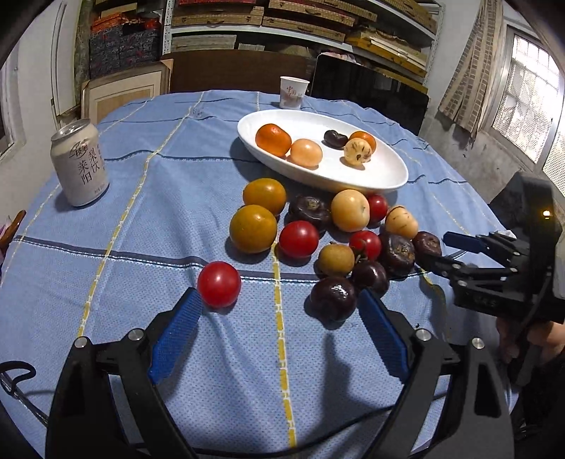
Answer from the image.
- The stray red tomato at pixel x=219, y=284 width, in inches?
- 1.1 inches.
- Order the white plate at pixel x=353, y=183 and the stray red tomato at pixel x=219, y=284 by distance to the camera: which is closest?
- The stray red tomato.
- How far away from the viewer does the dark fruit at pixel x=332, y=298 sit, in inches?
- 5.2 inches.
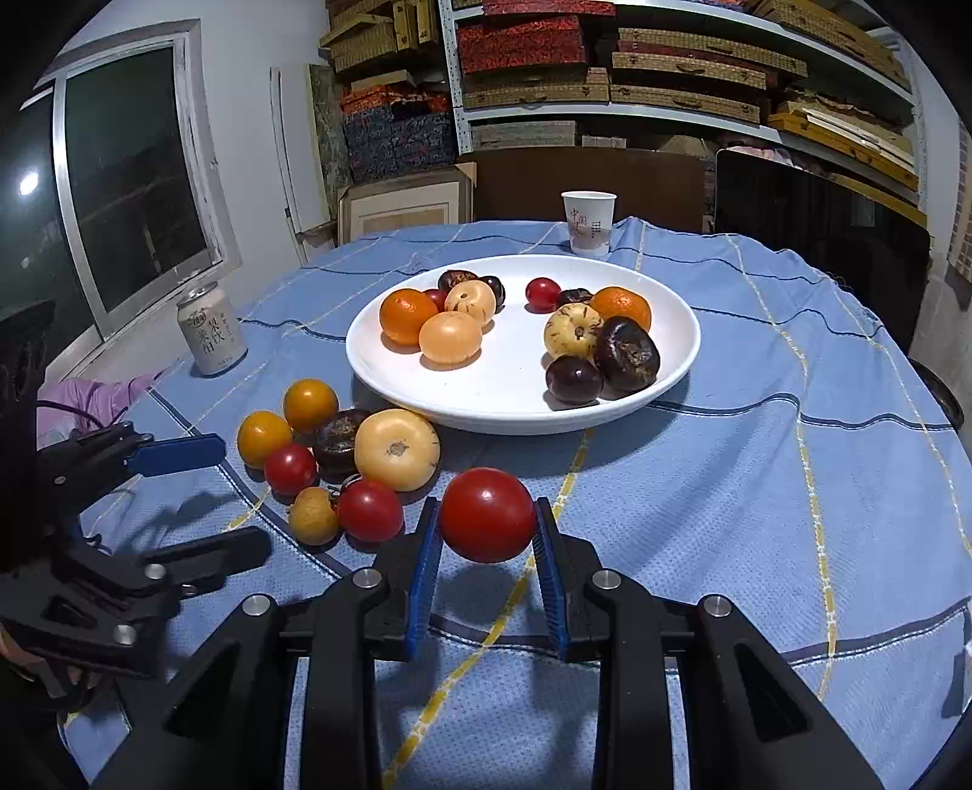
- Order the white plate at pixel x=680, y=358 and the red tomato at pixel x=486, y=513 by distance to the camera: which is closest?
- The red tomato.
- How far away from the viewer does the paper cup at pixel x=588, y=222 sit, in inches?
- 16.7 inches.
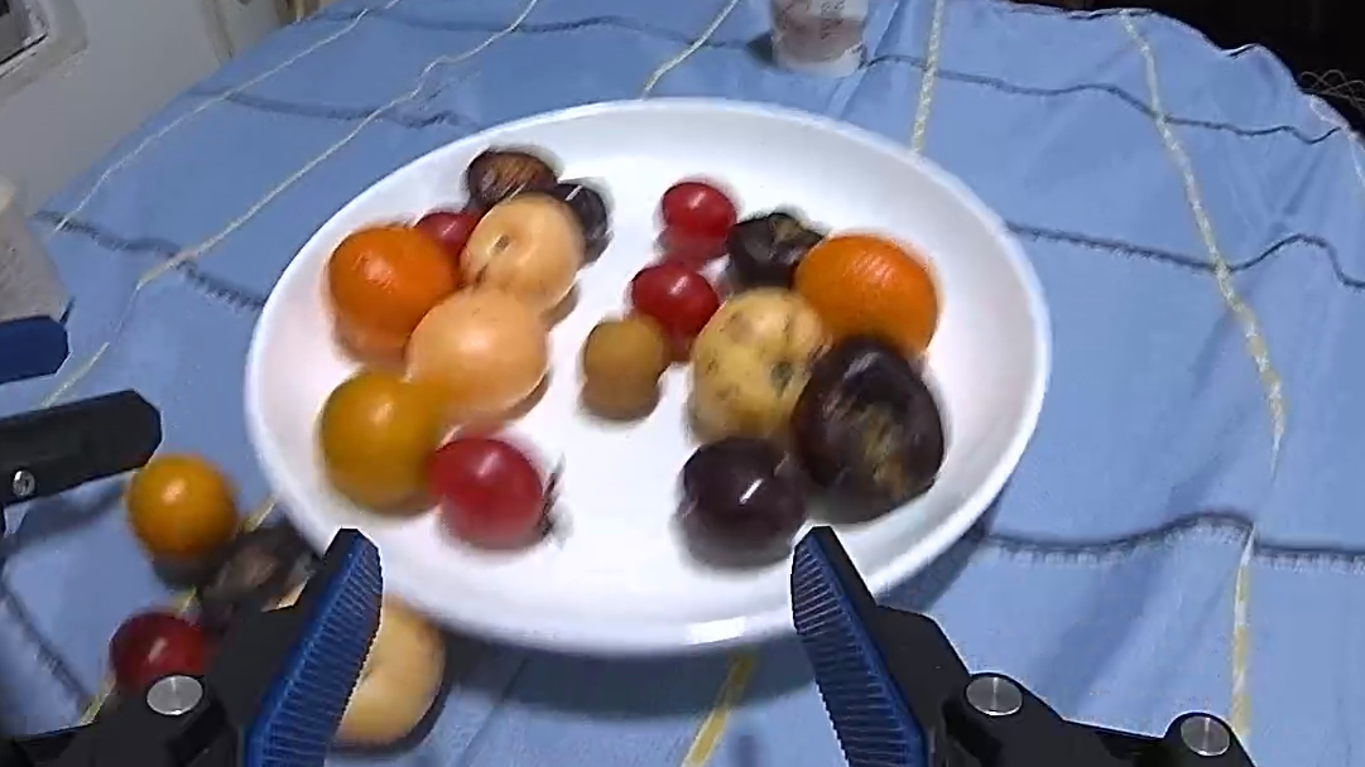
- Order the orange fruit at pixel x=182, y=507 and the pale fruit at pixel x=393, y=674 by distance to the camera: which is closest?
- The pale fruit.
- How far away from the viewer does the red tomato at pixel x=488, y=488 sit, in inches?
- 7.7 inches.
